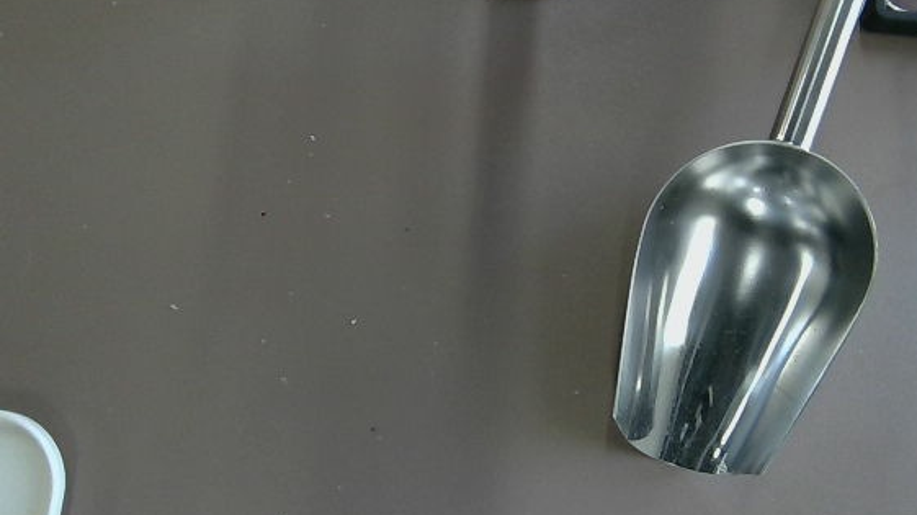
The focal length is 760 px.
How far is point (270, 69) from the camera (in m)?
0.374
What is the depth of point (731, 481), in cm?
34.3
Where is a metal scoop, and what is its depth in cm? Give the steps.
Position in the image: (754, 267)
Opposite edges: (691, 162), (874, 253)
Size in the image = √((874 - 691)² + (253 - 162)²) = 204 px
Real size ≈ 8.4 cm
Depth = focal length · real size / size in the image = 760 · 8.4 / 204 = 31.3 cm
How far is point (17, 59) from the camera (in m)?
0.378
